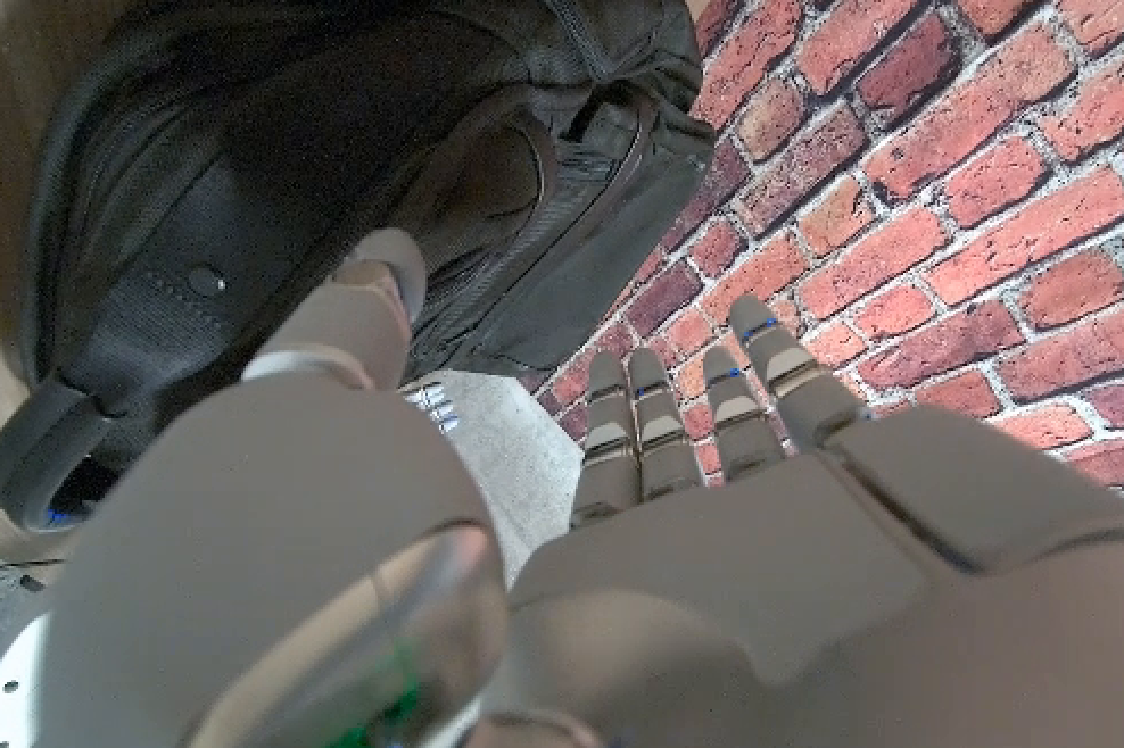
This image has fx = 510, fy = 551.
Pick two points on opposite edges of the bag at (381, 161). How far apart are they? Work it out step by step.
Real size ~ 39.7 cm
Opposite edges: (27, 277), (700, 58)
Apparent size = sqrt((700 - 27)**2 + (277 - 58)**2) = 708 px
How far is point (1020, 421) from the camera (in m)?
0.612
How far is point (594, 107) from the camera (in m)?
0.306
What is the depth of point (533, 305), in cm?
49.9
